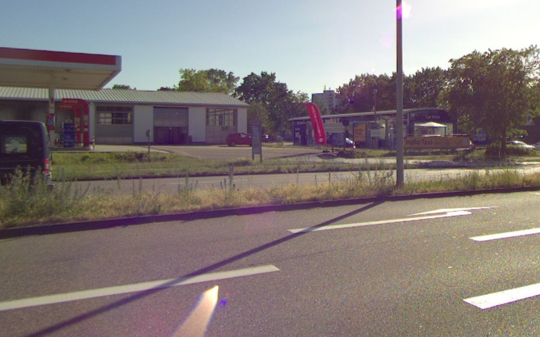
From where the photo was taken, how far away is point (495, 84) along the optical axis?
34.9m

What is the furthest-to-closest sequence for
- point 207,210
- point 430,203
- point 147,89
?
point 147,89, point 430,203, point 207,210

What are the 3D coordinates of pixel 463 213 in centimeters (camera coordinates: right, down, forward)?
(349, 78, 852)

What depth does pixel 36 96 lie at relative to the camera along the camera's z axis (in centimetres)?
5184

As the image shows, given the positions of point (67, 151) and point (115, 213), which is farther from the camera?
point (67, 151)

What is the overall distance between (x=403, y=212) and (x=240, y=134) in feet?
153

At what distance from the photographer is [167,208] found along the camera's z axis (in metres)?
8.53

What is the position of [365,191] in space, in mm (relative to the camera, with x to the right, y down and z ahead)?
(2085, 491, 10455)

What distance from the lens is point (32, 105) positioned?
52080 mm

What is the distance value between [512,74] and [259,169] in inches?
888

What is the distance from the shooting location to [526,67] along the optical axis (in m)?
36.2

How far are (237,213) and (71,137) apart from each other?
166 inches

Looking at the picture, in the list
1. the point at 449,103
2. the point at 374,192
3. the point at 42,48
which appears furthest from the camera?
the point at 449,103

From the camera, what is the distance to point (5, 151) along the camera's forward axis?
10.2 metres

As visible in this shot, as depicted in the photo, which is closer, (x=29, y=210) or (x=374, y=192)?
(x=29, y=210)

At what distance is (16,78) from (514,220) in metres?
41.9

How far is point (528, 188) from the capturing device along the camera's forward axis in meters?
12.0

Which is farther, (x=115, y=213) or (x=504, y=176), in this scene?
(x=504, y=176)

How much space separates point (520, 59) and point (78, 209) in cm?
3862

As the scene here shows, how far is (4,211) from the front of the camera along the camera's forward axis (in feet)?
25.4

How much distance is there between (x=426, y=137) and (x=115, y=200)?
1379 inches

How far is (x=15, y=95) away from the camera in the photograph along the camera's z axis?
168 feet

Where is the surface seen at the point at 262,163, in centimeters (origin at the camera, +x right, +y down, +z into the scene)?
(-28, -24, 2341)
